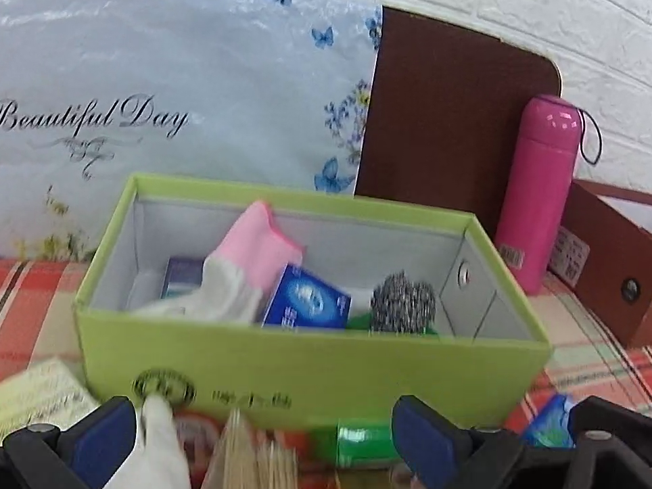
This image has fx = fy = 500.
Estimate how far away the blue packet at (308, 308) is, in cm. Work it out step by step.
Actual size ≈ 5.6 cm
Endpoints: (274, 293), (345, 325)
Apparent size = √((345 − 274)² + (325 − 293)²) = 78 px
Distance from the camera = focal length × actual size / apparent size = 500 × 5.6 / 78 = 35.9 cm
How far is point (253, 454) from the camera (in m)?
0.269
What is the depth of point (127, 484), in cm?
20.6
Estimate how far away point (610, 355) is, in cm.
39.7
